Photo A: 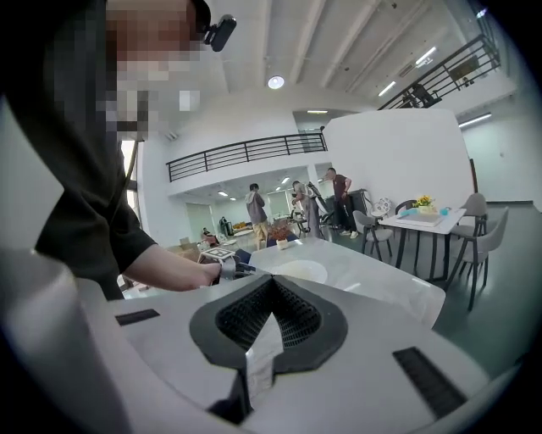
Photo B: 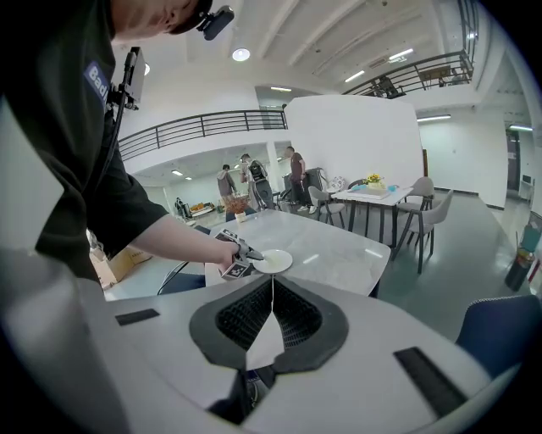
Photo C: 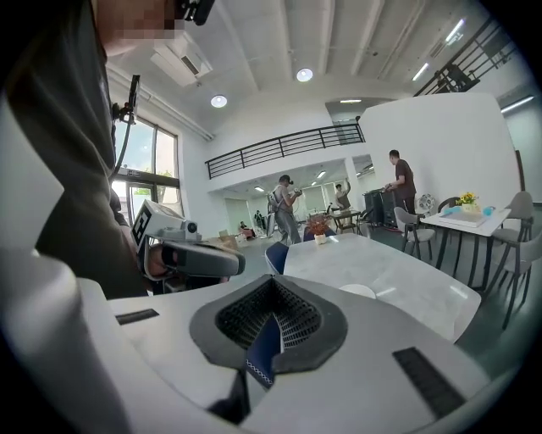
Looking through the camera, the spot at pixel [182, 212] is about three hundred sixty-four centimetres away.
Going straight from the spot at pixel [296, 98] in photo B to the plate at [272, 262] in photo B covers five hundred fifteen centimetres.
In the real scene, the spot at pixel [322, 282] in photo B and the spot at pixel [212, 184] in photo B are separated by six hundred seventy-three centimetres, point to point.
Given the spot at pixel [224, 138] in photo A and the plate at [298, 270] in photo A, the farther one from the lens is the spot at pixel [224, 138] in photo A.
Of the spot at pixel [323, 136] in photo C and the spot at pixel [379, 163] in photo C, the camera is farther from the spot at pixel [323, 136] in photo C.
